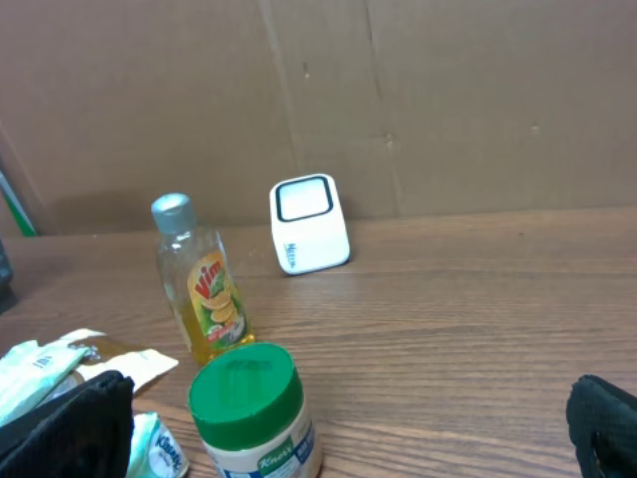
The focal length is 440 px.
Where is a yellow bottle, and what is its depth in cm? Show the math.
Location: (200, 287)
Edge pixels: (163, 287), (226, 264)
Span in pixels = √((226 - 163)² + (287 - 264)²) = 67 px
True span ≈ 5.5 cm
Depth = focal length · true span / span in pixels = 440 · 5.5 / 67 = 36.1 cm
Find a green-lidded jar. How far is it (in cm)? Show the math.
Location: (248, 399)
Edge pixels: (201, 436), (306, 404)
Span in pixels = √((306 - 201)² + (436 - 404)²) = 110 px
True span ≈ 6.2 cm
Depth = focal length · true span / span in pixels = 440 · 6.2 / 110 = 24.8 cm
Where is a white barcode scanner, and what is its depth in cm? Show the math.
Location: (307, 218)
Edge pixels: (271, 232), (342, 216)
Span in pixels = √((342 - 271)² + (232 - 216)²) = 73 px
True span ≈ 8.8 cm
Depth = focal length · true span / span in pixels = 440 · 8.8 / 73 = 53.0 cm
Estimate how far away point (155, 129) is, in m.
0.728
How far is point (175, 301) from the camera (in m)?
0.370
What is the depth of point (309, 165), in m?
0.666
